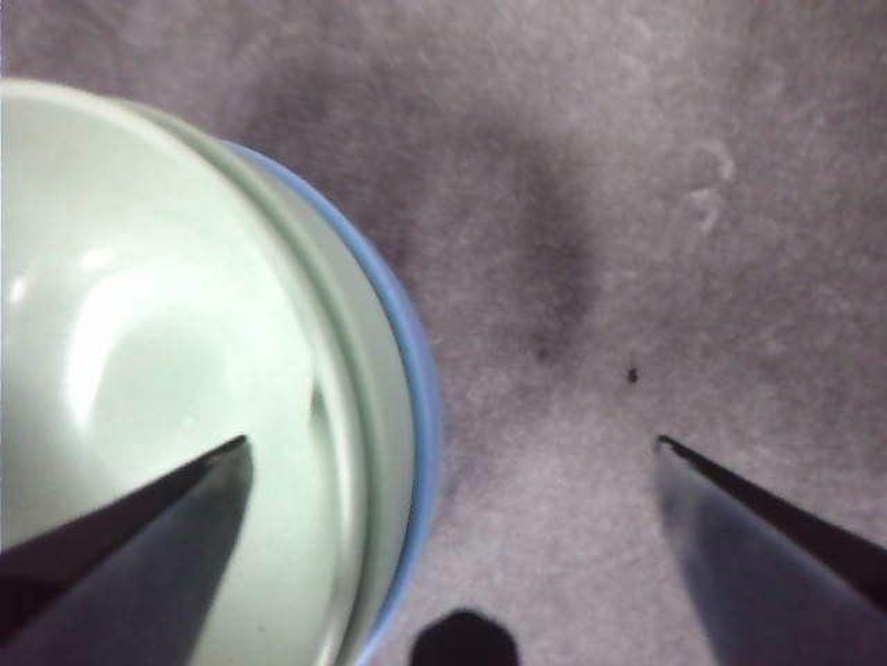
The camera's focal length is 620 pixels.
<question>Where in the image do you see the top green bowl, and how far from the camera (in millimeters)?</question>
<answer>(153, 318), 170 mm</answer>
